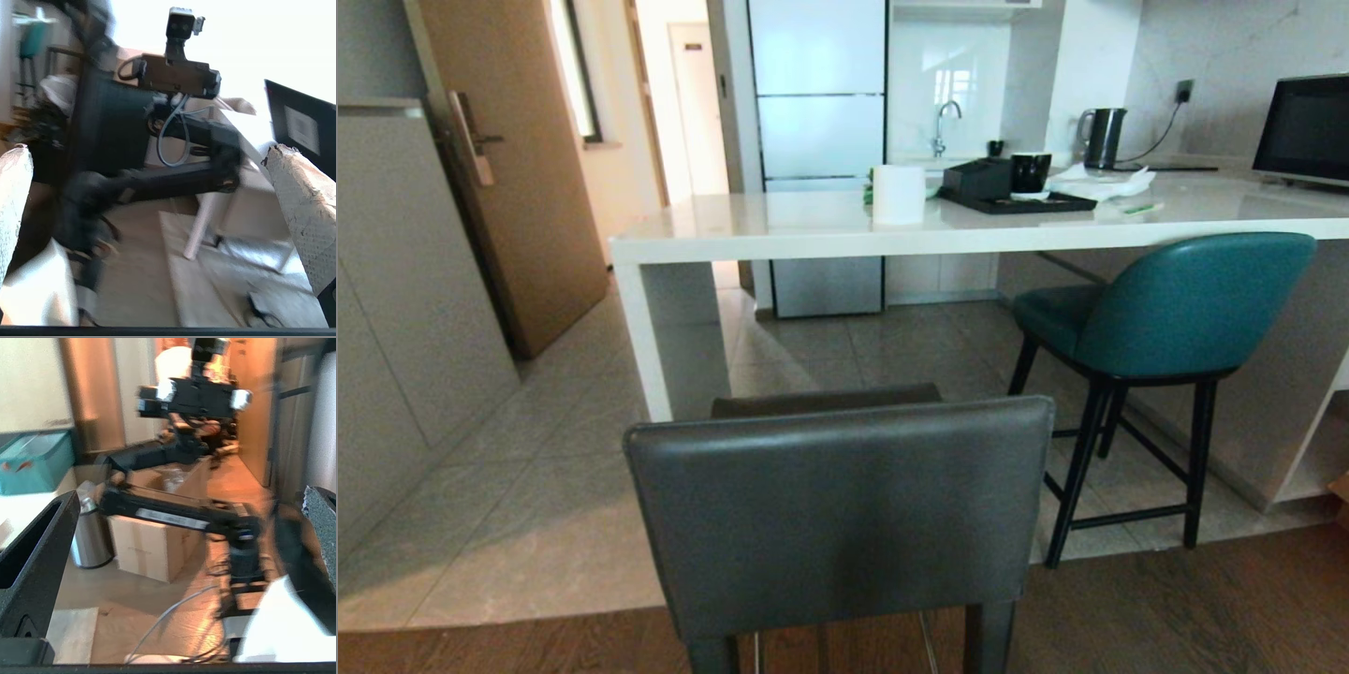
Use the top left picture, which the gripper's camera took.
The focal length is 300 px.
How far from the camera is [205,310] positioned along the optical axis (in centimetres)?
131.7

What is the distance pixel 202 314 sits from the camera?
50.79 inches

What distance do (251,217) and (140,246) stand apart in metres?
0.559

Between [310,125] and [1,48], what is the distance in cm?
183.3

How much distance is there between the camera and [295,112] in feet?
2.896

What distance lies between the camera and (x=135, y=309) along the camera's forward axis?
1206 millimetres

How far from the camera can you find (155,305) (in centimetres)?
125.6

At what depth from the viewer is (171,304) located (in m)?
1.289

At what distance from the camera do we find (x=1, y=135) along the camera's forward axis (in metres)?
1.938

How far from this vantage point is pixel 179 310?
127.2 centimetres

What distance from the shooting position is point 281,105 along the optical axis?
940 millimetres

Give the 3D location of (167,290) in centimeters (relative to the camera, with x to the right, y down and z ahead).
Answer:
(-0.6, 54.2, 135.0)

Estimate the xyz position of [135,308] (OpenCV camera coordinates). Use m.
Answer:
(-0.130, 0.568, 1.210)

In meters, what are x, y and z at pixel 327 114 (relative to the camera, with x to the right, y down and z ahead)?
(0.368, -0.123, 0.771)
